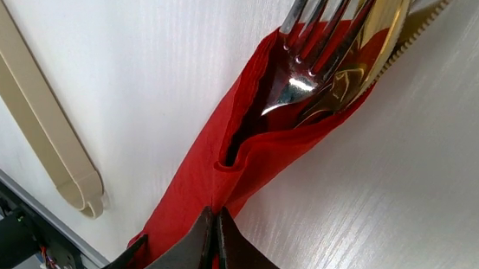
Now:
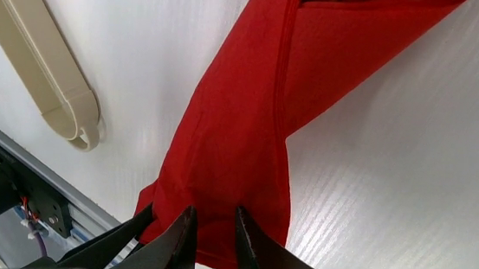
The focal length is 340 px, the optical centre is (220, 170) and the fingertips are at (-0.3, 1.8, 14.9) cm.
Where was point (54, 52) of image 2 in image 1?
[65, 143]
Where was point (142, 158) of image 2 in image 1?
[137, 225]
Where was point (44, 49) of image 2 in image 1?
[57, 142]
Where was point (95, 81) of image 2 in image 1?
[99, 164]
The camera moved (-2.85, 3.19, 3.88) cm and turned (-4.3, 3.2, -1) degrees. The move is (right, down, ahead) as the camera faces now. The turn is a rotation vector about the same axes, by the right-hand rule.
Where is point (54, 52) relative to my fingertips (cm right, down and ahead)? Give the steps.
Match in image 1: (65, 143)
Lens distortion: small
Corrected for the turn = (65, 143) rotated by (4.3, -3.2, 1) degrees = (41, 113)
Parallax in y = 113 - 52 = 61 px
Pixels from centre = 113 - 170 = -57 px
Depth = (focal length × move down - pixels from centre × move ahead) / parallax = (340 × 3.19 - (-57) × 3.88) / 61 = (1084.6 - (-221.16)) / 61 = 1305.76 / 61 = 21.4 cm
Right of the camera = (x - centre x) × depth / focal length = (54 - 220) × 21.4 / 340 = -10.4 cm
Down from the camera = (y - centre y) × depth / focal length = (52 - 170) × 21.4 / 340 = -7.4 cm
From the fingertips = (right, down, depth) - fingertips = (-10.4, -7.4, 21.4) - (-0.3, 1.8, 14.9) = (-10.1, -9.2, 6.5) cm
Between the fingers? no
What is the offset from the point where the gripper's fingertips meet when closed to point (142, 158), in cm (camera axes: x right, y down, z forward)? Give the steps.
Match in image 1: (137, 225)
Lens distortion: small
Corrected for the turn = (137, 225) rotated by (4.3, -3.2, 1) degrees = (117, 198)
Parallax in y = 198 - 158 = 40 px
Pixels from centre = 198 - 170 = 28 px
Depth = (focal length × move down - pixels from centre × move ahead) / parallax = (340 × 3.19 - 28 × 3.88) / 40 = (1084.6 - 108.64) / 40 = 975.96 / 40 = 24.4 cm
Right of the camera = (x - centre x) × depth / focal length = (142 - 220) × 24.4 / 340 = -5.6 cm
Down from the camera = (y - centre y) × depth / focal length = (158 - 170) × 24.4 / 340 = -0.9 cm
From the fingertips = (right, down, depth) - fingertips = (-5.6, -0.9, 24.4) - (-0.3, 1.8, 14.9) = (-5.3, -2.7, 9.5) cm
Between the fingers? no
